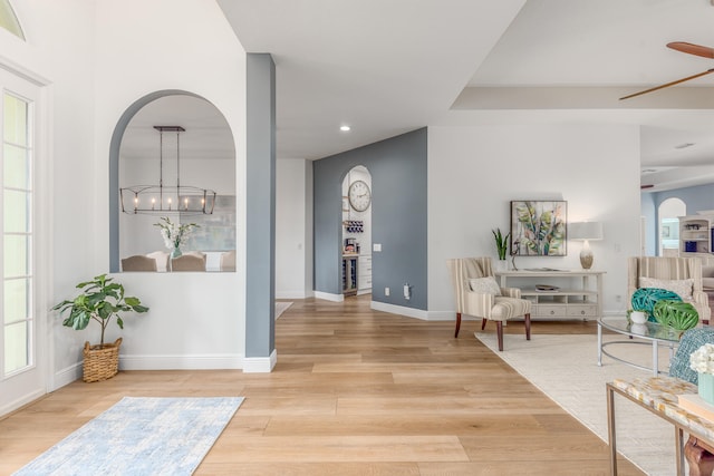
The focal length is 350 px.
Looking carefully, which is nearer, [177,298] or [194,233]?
[177,298]

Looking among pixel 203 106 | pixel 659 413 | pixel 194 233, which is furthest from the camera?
pixel 194 233

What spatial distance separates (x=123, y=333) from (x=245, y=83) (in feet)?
7.97

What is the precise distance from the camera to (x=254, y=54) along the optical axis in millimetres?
2959

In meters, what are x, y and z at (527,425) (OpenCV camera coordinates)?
(1.04, 1.14, 2.14)

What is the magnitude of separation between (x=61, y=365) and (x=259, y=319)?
1.51 meters

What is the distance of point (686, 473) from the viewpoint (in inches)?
68.1

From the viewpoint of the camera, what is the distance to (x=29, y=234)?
2494mm

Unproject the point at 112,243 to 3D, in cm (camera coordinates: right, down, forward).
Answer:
(-213, 5, 305)

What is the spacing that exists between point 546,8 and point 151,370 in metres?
4.42

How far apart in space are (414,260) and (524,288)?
158 cm

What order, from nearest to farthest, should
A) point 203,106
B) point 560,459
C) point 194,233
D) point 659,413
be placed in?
point 659,413
point 560,459
point 203,106
point 194,233

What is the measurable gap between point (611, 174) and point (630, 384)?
4594 mm

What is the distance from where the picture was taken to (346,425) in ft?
7.02

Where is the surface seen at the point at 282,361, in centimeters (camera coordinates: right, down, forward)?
(-69, 115, 325)

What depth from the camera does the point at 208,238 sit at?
23.1 ft

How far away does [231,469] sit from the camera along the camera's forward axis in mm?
1720

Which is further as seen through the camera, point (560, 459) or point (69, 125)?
point (69, 125)

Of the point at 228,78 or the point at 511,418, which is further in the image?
the point at 228,78

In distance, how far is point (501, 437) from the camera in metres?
2.00

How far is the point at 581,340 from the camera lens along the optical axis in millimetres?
3945

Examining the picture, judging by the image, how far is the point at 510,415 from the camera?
2258 millimetres

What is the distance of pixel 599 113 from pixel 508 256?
7.00 feet
